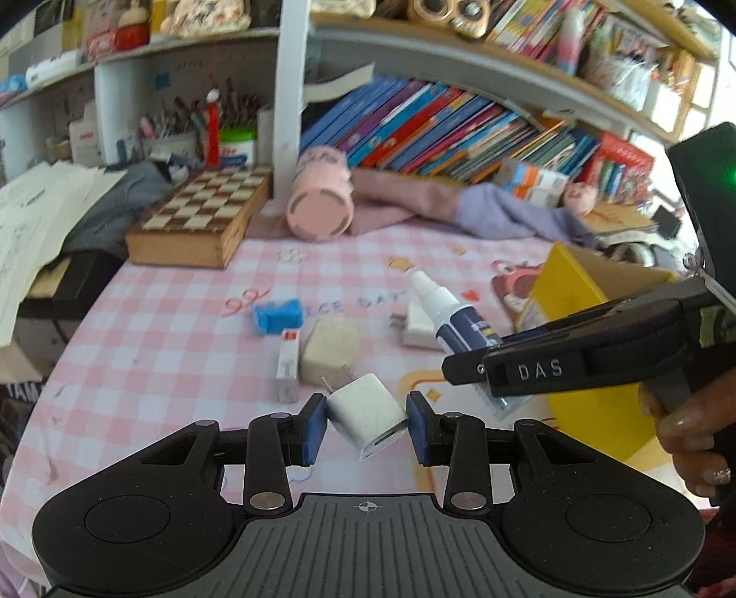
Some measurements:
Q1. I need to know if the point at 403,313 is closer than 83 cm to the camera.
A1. yes

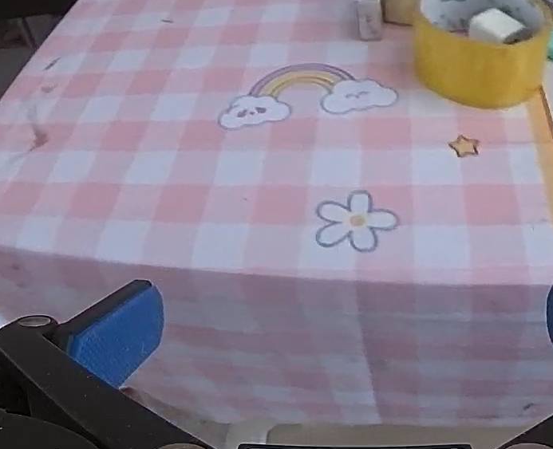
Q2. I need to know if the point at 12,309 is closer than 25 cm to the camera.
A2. no

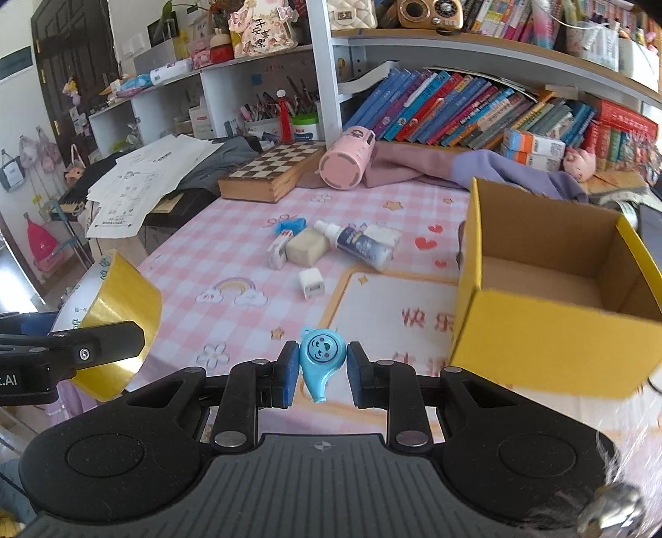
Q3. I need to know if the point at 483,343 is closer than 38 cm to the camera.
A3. yes

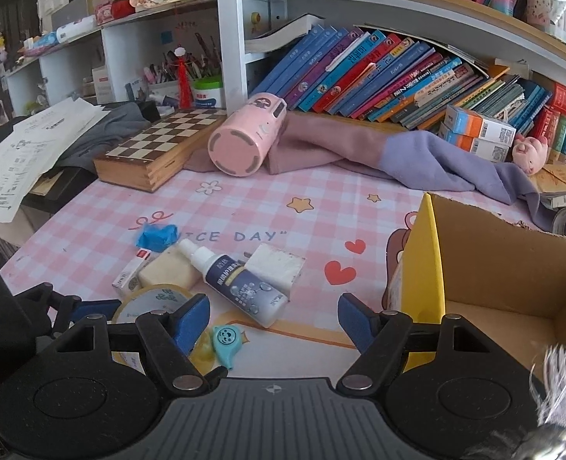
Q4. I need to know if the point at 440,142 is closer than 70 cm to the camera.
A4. yes

